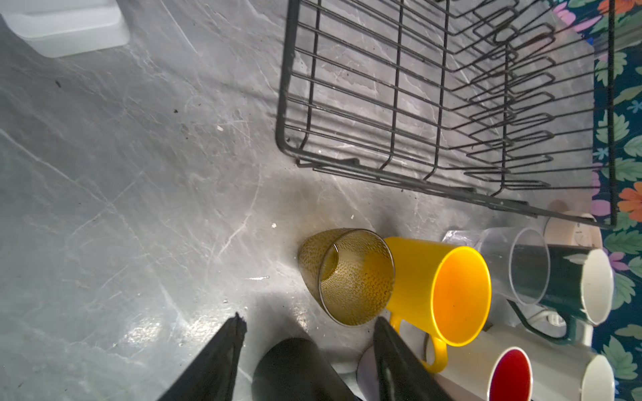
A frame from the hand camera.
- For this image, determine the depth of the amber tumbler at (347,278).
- It's 23.9 cm away.
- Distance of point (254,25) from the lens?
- About 23.3 cm.
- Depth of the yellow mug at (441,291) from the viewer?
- It's about 24.9 cm away.
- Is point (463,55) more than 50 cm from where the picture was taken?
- no
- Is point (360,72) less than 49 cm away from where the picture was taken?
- yes
